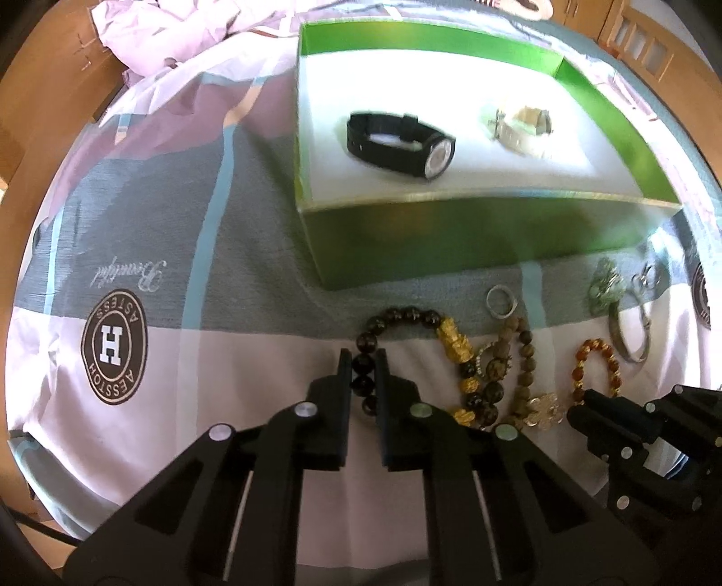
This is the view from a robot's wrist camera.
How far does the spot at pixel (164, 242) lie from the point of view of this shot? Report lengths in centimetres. Its depth is about 15.6 centimetres.
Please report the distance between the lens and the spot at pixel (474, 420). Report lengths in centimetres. That's 11.9 centimetres.
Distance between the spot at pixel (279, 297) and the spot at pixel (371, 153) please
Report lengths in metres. Around 0.101 metres.
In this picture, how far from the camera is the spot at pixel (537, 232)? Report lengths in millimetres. Depth: 110 millimetres.
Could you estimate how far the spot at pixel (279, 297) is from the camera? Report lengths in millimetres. It's about 143 millimetres away.
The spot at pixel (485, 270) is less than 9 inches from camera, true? Yes.
